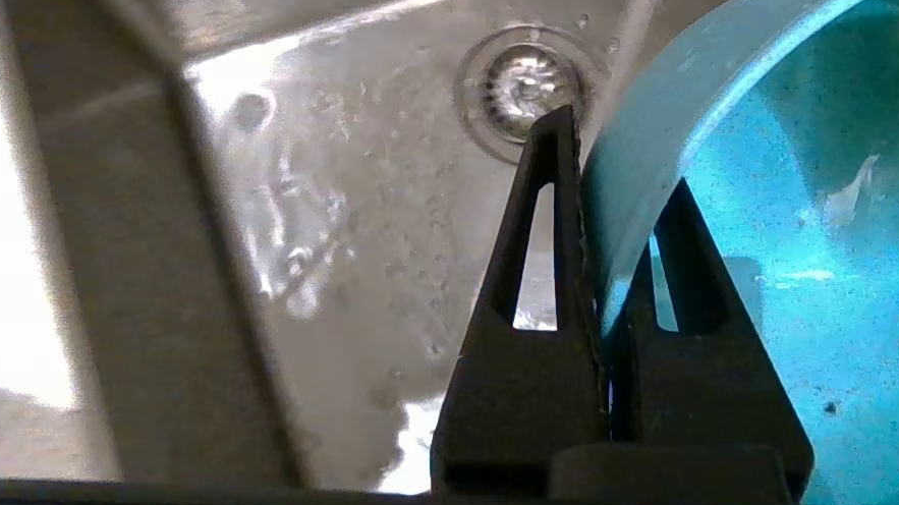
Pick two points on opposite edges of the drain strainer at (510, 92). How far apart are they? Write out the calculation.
Actual span ≈ 11.2 cm
Endpoints: (465, 124), (583, 43)
Span in pixels = √((583 − 465)² + (124 − 43)²) = 143 px
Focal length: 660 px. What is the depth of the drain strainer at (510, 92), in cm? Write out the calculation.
Depth = focal length × actual span / span in pixels = 660 × 11.2 / 143 = 51.7 cm
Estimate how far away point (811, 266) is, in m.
0.155
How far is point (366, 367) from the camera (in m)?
0.404
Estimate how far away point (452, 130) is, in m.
0.472
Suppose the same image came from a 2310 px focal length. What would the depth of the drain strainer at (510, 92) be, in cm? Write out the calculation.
Depth = focal length × actual span / span in pixels = 2310 × 11.2 / 143 = 180.9 cm
